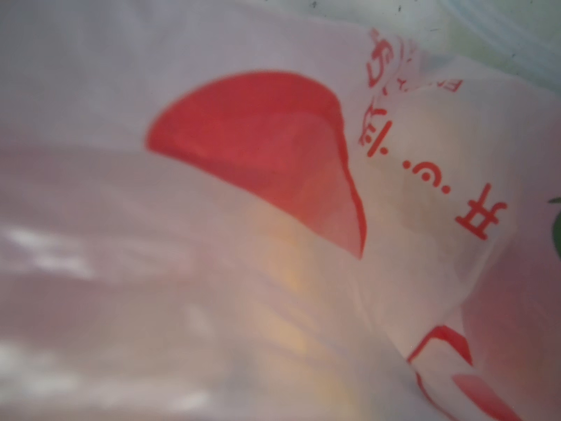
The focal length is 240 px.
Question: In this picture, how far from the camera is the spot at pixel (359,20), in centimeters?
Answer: 17.0 centimetres.

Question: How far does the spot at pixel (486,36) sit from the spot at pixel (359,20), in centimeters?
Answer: 8.5 centimetres.

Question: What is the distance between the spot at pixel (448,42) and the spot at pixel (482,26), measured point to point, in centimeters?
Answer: 2.2 centimetres.

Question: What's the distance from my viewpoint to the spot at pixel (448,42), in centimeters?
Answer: 15.3 centimetres.

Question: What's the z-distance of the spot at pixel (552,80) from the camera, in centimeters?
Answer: 13.5 centimetres.

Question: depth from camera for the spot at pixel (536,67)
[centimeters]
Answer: 13.8 centimetres.

